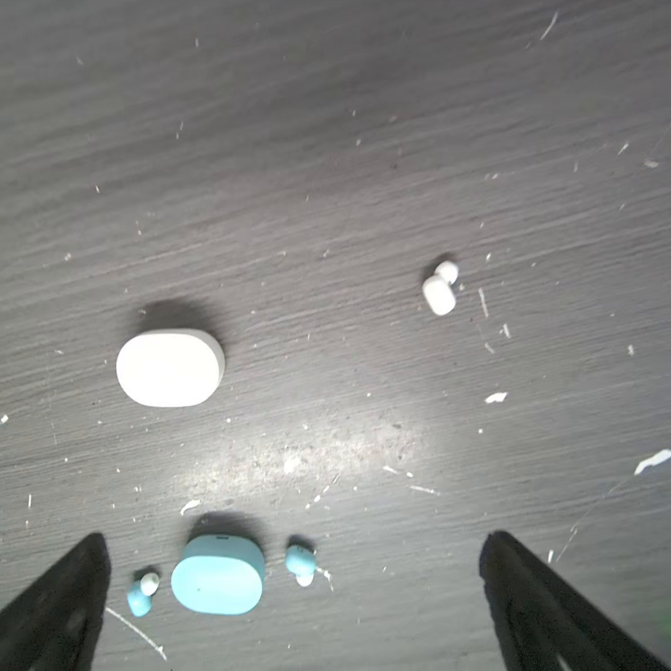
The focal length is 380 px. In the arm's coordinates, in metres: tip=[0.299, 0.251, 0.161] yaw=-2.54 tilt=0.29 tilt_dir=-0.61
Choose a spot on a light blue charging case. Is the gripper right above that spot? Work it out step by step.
Light blue charging case: at (219, 570)
Going straight down, the gripper lands at: (321, 369)
Offset right in the image ≈ -0.061 m
Offset up in the image ≈ -0.117 m
Image right, in the arm's axes = (cos(yaw), sin(yaw)) = (cos(-2.54), sin(-2.54)) = (-0.824, -0.566)
Image up, in the arm's axes = (-sin(yaw), cos(yaw)) = (0.566, -0.824)
Move = offset right × image right + offset up × image up = -0.061 × (-0.824, -0.566) + (-0.117) × (0.566, -0.824) = (-0.016, 0.131) m
Goal = tip + move = (0.299, 0.251) + (-0.016, 0.131) = (0.283, 0.382) m
Distance to move = √((-0.016)² + 0.131²) = 0.132 m
Lined up (within 0.02 m)? 0.132 ≥ 0.02, so no
